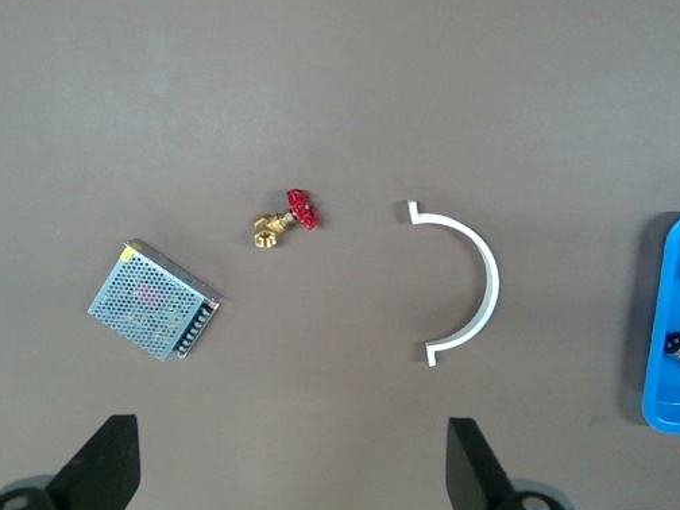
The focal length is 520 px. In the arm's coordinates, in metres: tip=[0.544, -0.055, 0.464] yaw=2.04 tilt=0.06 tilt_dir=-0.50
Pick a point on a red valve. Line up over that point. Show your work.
Red valve: pixel (304, 212)
Going straight down, the gripper lands at: (337, 251)
Error right in the image ≈ -0.035 m
Error up in the image ≈ 0.051 m
Image right, in the arm's axes = (cos(yaw), sin(yaw)) = (cos(2.04), sin(2.04)) = (-0.452, 0.892)
Image up, in the arm's axes = (-sin(yaw), cos(yaw)) = (-0.892, -0.452)
Move = error right · image right + error up · image up = -0.035 · (-0.452, 0.892) + 0.051 · (-0.892, -0.452) = (-0.030, -0.054) m
New position = tip + move = (0.544, -0.055) + (-0.030, -0.054) = (0.514, -0.109) m
Length of the move = √((-0.030)² + (-0.054)²) = 0.062 m
Lined up to begin with (within 0.02 m)? 0.062 ≥ 0.02, so no
